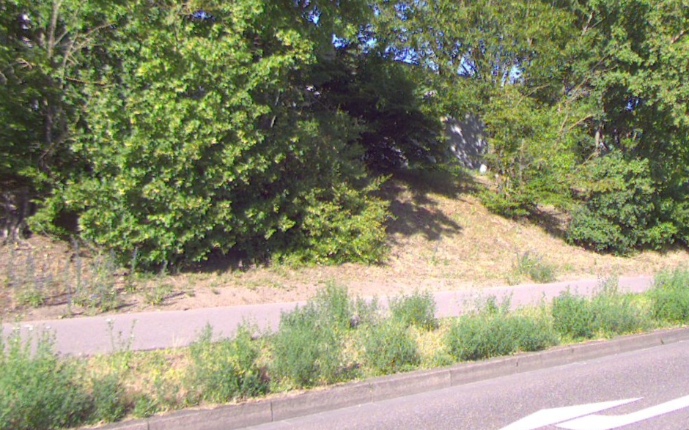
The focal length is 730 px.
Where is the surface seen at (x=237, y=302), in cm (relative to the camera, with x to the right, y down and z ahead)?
(-149, 119, 1023)

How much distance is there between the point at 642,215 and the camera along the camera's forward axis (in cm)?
1831

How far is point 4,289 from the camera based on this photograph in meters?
9.16

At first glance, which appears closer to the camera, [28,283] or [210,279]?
[28,283]

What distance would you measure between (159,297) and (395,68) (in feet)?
27.7

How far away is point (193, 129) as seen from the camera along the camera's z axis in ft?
33.2

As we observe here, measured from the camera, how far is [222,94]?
35.4 feet

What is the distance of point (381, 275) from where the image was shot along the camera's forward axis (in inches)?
494

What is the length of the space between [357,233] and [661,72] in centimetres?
808

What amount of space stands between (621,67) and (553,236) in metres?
4.20

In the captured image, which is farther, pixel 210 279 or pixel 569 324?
pixel 210 279

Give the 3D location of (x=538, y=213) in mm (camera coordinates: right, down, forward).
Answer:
(5141, -35, 19034)

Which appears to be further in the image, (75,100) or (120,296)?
(75,100)

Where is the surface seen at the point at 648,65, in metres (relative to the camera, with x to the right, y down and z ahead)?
(7.71, -3.65, 18.13)

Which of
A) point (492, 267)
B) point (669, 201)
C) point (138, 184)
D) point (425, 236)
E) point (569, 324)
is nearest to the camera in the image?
point (569, 324)

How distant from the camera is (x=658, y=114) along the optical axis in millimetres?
17567

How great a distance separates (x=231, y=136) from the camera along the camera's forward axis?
1068 cm

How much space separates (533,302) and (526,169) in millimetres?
8431

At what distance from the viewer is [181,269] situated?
1099 cm

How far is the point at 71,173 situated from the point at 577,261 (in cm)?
1097

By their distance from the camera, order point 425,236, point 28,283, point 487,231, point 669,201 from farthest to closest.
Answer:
point 669,201 > point 487,231 > point 425,236 > point 28,283

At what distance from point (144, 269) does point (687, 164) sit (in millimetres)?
13711

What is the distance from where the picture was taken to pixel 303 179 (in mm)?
12423
